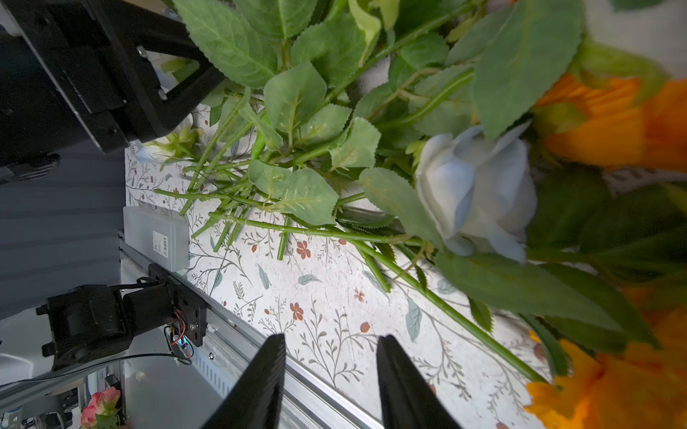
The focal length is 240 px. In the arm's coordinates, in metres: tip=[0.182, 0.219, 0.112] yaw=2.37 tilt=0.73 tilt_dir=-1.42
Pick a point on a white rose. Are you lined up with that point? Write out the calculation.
White rose: at (473, 181)
Spot straight below the gripper: (406, 284)
Error right in the image ≈ 0.042 m
Error up in the image ≈ 0.062 m
Image right, in the arm's axes = (cos(yaw), sin(yaw)) = (cos(2.37), sin(2.37)) = (-0.717, 0.697)
Image up, in the arm's axes = (-sin(yaw), cos(yaw)) = (-0.697, -0.717)
Move = error right · image right + error up · image up = 0.042 · (-0.717, 0.697) + 0.062 · (-0.697, -0.717) = (-0.073, -0.015) m
New position = tip + move = (0.182, 0.219) + (-0.073, -0.015) = (0.109, 0.204) m
Length of the move = √((-0.073)² + (-0.015)²) = 0.075 m
Lined up (within 0.02 m)? 0.075 ≥ 0.02, so no
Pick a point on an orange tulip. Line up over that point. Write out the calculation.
Orange tulip: at (595, 140)
Spot straight below the gripper: (406, 284)
Error right in the image ≈ 0.080 m
Error up in the image ≈ 0.077 m
Image right, in the arm's axes = (cos(yaw), sin(yaw)) = (cos(2.37), sin(2.37)) = (-0.717, 0.697)
Image up, in the arm's axes = (-sin(yaw), cos(yaw)) = (-0.697, -0.717)
Move = error right · image right + error up · image up = 0.080 · (-0.717, 0.697) + 0.077 · (-0.697, -0.717) = (-0.111, 0.001) m
New position = tip + move = (0.182, 0.219) + (-0.111, 0.001) = (0.071, 0.220) m
Length of the move = √((-0.111)² + 0.001²) = 0.111 m
Lined up before moving (within 0.02 m)? 0.111 ≥ 0.02, so no
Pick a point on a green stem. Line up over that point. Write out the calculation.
Green stem: at (463, 78)
Spot straight below the gripper: (406, 284)
Error right in the image ≈ 0.035 m
Error up in the image ≈ 0.107 m
Image right, in the arm's axes = (cos(yaw), sin(yaw)) = (cos(2.37), sin(2.37)) = (-0.717, 0.697)
Image up, in the arm's axes = (-sin(yaw), cos(yaw)) = (-0.697, -0.717)
Move = error right · image right + error up · image up = 0.035 · (-0.717, 0.697) + 0.107 · (-0.697, -0.717) = (-0.100, -0.052) m
New position = tip + move = (0.182, 0.219) + (-0.100, -0.052) = (0.082, 0.167) m
Length of the move = √((-0.100)² + (-0.052)²) = 0.113 m
Lined up before moving (within 0.02 m)? 0.113 ≥ 0.02, so no
